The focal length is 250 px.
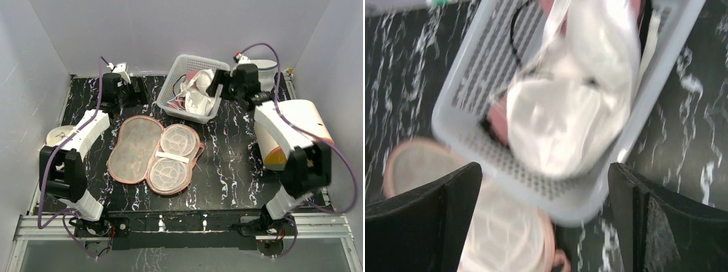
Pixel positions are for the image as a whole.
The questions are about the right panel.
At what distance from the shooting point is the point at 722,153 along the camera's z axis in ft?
0.93

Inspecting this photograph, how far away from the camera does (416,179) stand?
468 millimetres

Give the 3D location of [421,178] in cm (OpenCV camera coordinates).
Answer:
(-23.1, 7.8, 46.3)

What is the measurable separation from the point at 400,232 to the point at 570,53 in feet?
0.89

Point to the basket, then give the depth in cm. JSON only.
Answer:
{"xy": [572, 211], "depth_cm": 25.0}

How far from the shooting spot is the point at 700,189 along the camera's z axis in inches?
11.30

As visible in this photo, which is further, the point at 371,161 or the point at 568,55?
the point at 371,161

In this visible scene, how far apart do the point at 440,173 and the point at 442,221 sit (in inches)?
15.05

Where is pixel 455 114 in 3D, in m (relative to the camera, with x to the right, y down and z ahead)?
(-0.131, -0.032, 0.362)

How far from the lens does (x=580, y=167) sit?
0.30 metres

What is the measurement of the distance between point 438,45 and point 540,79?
34.6 cm

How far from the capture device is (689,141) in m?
0.30

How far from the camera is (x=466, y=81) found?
1.176ft

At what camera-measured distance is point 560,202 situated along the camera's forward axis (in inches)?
10.47

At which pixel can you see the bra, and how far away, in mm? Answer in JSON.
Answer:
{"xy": [566, 119], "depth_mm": 310}

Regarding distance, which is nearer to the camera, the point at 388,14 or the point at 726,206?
the point at 726,206

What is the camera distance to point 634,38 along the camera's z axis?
236 millimetres

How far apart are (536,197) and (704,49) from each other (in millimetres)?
281

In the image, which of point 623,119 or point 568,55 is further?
point 568,55
